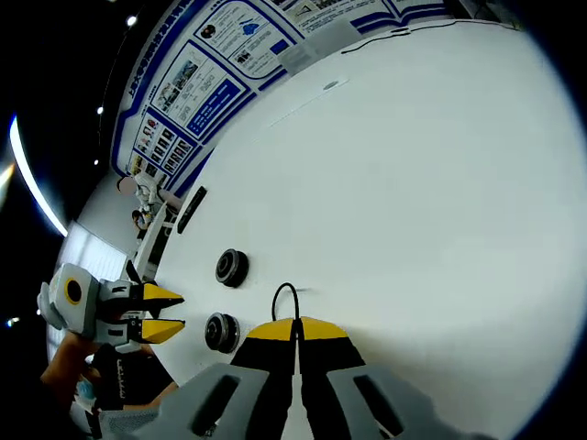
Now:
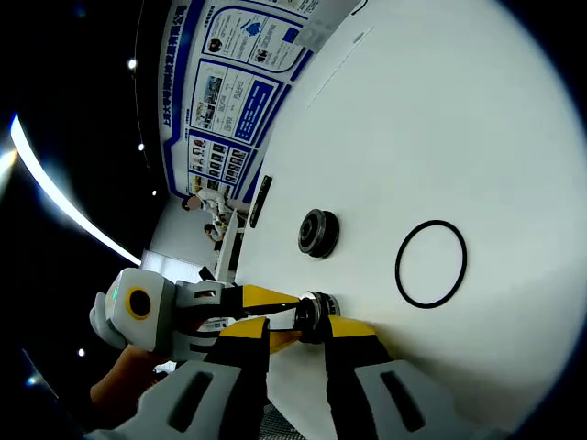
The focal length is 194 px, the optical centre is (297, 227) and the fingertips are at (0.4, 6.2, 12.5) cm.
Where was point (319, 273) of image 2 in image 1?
[229, 299]
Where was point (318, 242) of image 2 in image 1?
[231, 276]
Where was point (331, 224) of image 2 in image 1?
[243, 263]
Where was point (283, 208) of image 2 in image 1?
[211, 225]
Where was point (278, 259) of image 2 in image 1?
[196, 272]
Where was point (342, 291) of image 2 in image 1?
[243, 317]
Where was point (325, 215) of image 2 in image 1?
[238, 255]
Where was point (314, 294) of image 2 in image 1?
[222, 316]
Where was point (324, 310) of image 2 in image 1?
[230, 328]
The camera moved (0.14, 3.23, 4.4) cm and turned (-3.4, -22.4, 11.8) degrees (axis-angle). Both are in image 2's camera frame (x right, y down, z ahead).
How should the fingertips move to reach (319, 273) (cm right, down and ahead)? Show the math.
In image 1: (229, 299)
Lens distortion: too large to triangulate
Depth by eye ≈ 17.4 cm
Right of the camera ≈ 2.1 cm
Down from the camera ≈ 4.3 cm
Offset = (right, down, depth) - fingertips = (2.1, 4.3, 17.4) - (0.4, 6.2, 12.5) = (1.7, -1.9, 4.9) cm
Between the fingers? no
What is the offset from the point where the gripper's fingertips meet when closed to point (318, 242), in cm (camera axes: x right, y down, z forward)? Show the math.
In image 1: (231, 276)
Lens distortion: too large to triangulate
Depth by eye ≈ 16.1 cm
Right of the camera = (x - centre x) · depth / focal length = (318 - 297) · 16.1 / 194 = 1.7 cm
Down from the camera = (y - centre y) · depth / focal length = (242 - 227) · 16.1 / 194 = 1.2 cm
Offset = (right, down, depth) - fingertips = (1.7, 1.2, 16.1) - (0.4, 6.2, 12.5) = (1.3, -5.0, 3.6) cm
Between the fingers? no
